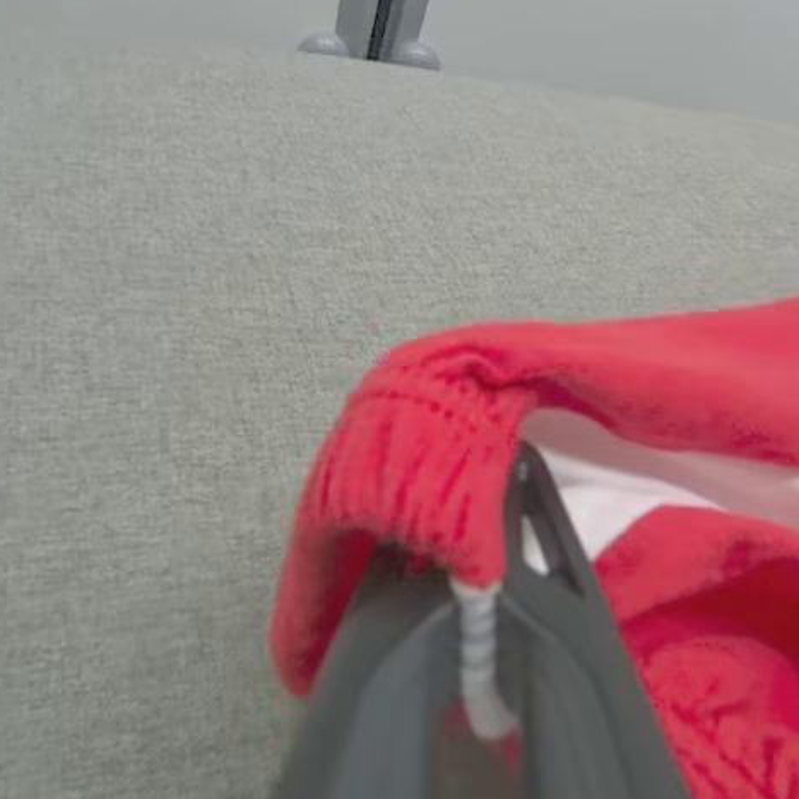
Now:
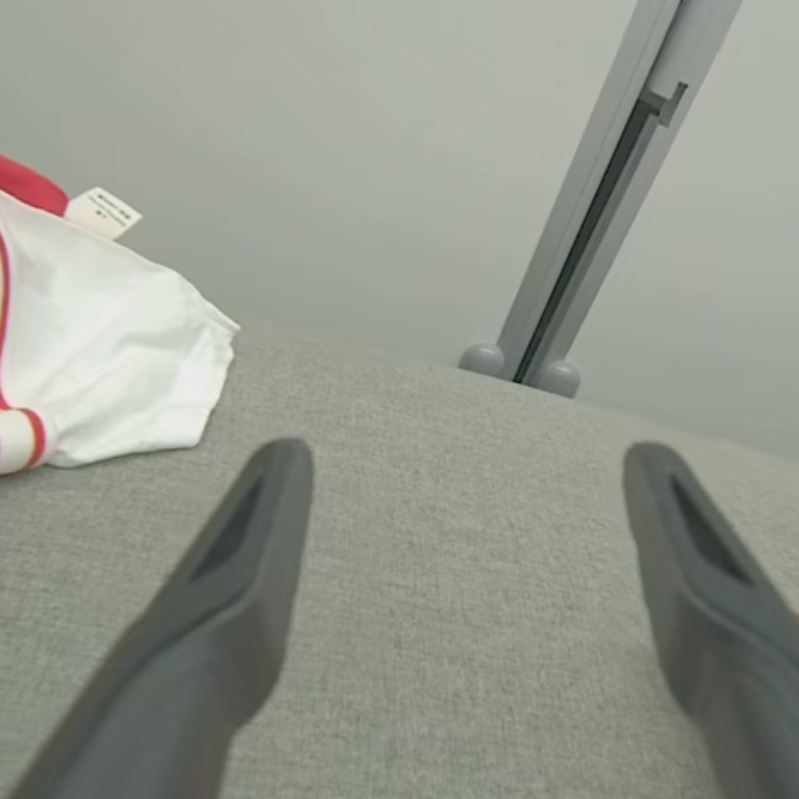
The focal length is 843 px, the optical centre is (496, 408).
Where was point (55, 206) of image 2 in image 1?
out of view
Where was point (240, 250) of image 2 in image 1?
out of view
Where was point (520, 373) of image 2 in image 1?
[369, 53]
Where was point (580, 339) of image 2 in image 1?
[430, 10]
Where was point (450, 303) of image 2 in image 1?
out of view
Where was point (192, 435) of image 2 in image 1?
out of view
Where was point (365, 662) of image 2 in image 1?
[215, 409]
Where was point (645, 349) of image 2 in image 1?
[509, 18]
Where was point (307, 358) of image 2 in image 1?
[73, 54]
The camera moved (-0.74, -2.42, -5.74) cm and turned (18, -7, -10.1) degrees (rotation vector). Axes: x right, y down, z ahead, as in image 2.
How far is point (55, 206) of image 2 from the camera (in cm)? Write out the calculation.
Same point in image 1: out of view, so can't triangulate
Estimated depth ≈ 35.0 cm
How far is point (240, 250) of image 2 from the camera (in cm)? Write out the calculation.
Same point in image 1: out of view, so can't triangulate
Estimated depth ≈ 70.1 cm
